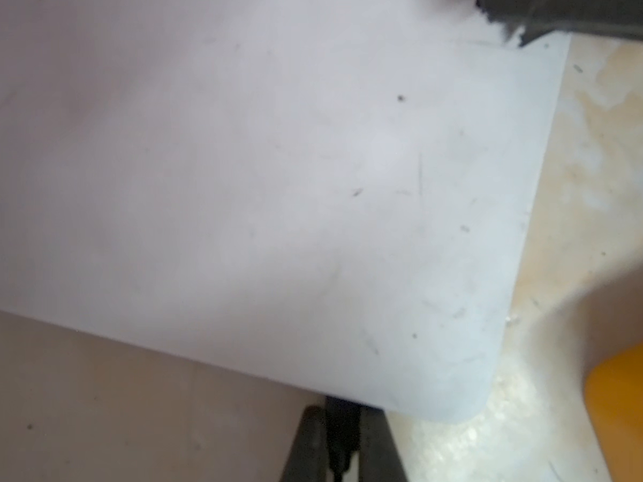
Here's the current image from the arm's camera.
Prompt: How far does the black charger plug at x=341, y=426 lie from the point of view of this shot? Report lengths in mm.
Response: 93 mm

Prompt: How far into the scene is the spot at pixel x=149, y=351, counting from the camera? Report lengths in mm.
Response: 99 mm

Prompt: The silver laptop at x=210, y=153 — depth? Report lengths in mm.
Response: 84 mm

Prompt: Tell me the distance from the viewpoint to the spot at pixel x=388, y=414. Report lengths in mm.
Response: 101 mm

